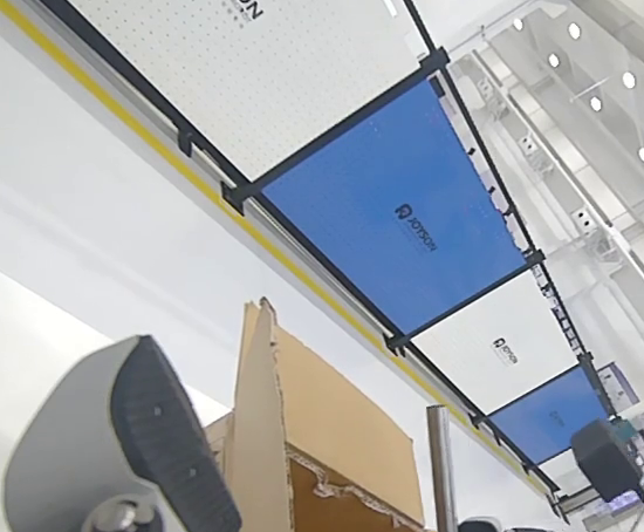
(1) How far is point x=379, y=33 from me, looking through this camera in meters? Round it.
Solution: 2.4
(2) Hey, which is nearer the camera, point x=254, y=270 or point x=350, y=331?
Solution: point x=254, y=270
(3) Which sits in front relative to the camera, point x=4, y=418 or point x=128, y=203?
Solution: point x=4, y=418
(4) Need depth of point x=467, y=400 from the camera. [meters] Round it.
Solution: 4.0
